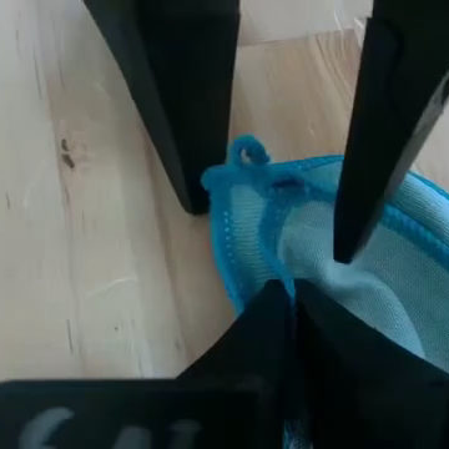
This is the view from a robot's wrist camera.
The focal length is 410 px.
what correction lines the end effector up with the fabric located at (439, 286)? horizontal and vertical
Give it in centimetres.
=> 4.3 centimeters to the right and 0.2 centimeters up.
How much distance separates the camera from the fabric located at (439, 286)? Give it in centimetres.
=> The depth is 11.2 centimeters.
